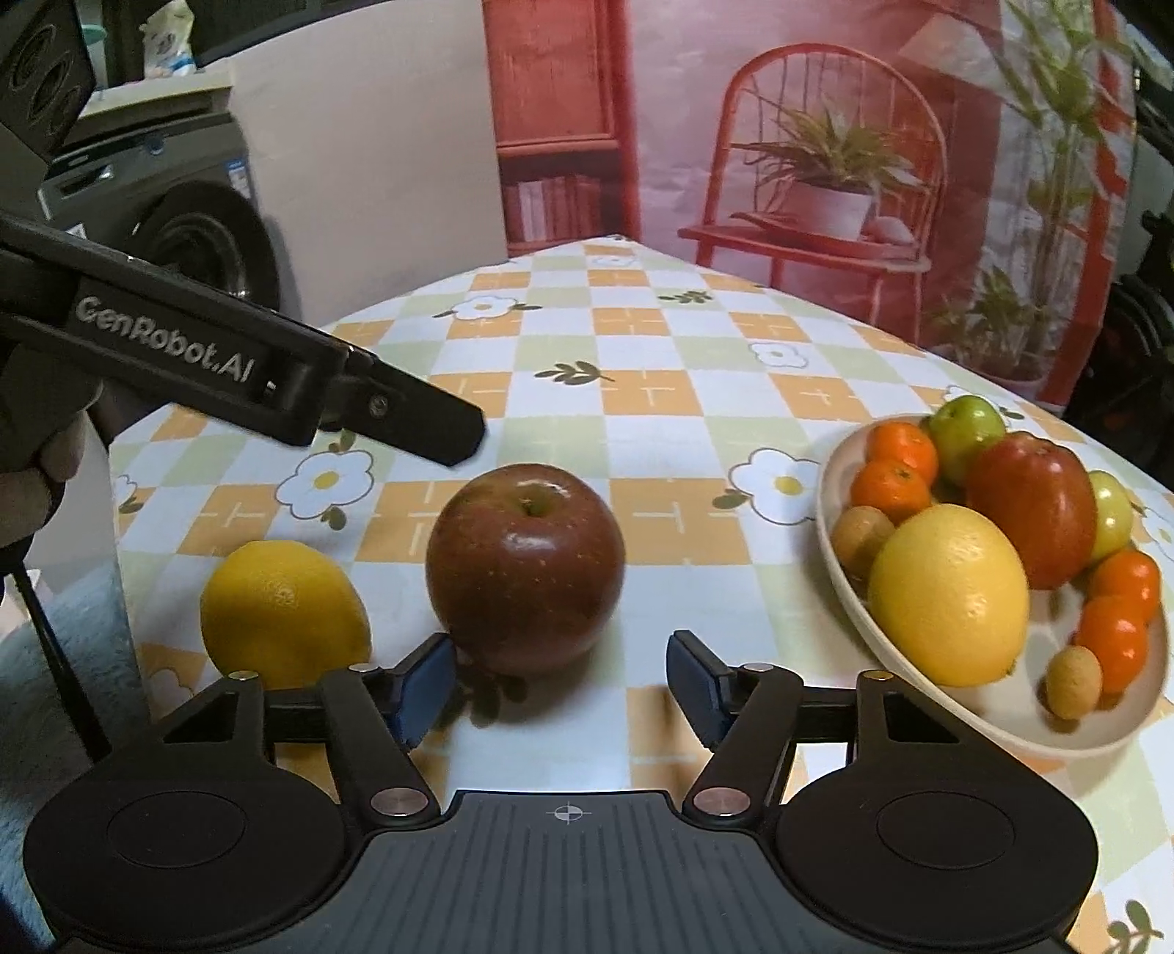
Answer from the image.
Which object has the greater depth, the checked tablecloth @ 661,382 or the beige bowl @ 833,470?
checked tablecloth
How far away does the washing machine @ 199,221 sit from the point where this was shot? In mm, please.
795
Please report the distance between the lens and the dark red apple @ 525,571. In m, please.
0.145
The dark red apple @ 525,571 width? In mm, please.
61
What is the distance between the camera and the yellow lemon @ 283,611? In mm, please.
143
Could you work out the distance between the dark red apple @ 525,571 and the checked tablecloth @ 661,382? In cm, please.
21.1
